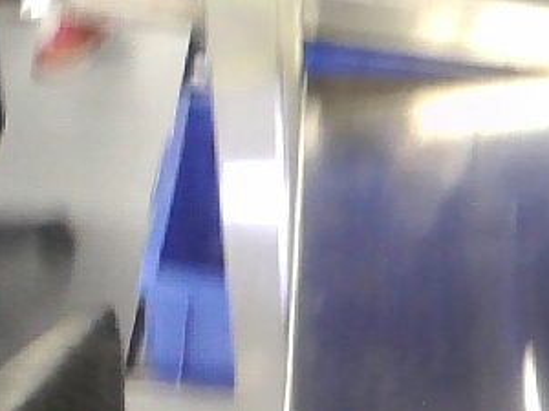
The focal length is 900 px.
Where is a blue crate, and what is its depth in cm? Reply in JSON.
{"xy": [183, 287], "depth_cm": 86.7}
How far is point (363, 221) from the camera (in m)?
0.513
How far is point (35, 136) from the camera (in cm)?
182.8
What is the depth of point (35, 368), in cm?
9.7
